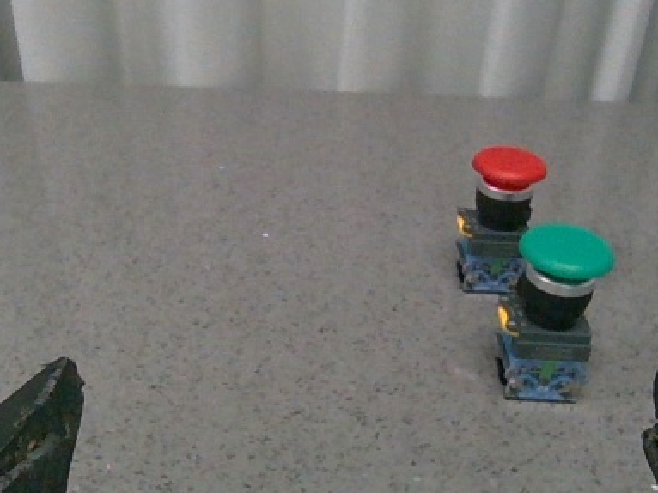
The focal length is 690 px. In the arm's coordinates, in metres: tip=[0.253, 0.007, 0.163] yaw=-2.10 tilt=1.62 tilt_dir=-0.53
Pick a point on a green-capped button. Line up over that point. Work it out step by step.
Green-capped button: at (554, 311)
Where the gripper would land: below the image
Gap right in the image ≈ 0.100 m
Gap up in the image ≈ 0.149 m
Image right, in the arm's axes = (cos(yaw), sin(yaw)) = (cos(-2.10), sin(-2.10)) = (-0.505, -0.863)
Image up, in the arm's axes = (-sin(yaw), cos(yaw)) = (0.863, -0.505)
Move = gap right * image right + gap up * image up = 0.100 * (-0.505, -0.863) + 0.149 * (0.863, -0.505) = (0.078, -0.162) m
New position = tip + move = (0.253, 0.007) + (0.078, -0.162) = (0.331, -0.155) m
Distance to move = sqrt(0.078^2 + (-0.162)^2) = 0.180 m
Lined up before moving (within 0.02 m)? 0.180 >= 0.02, so no
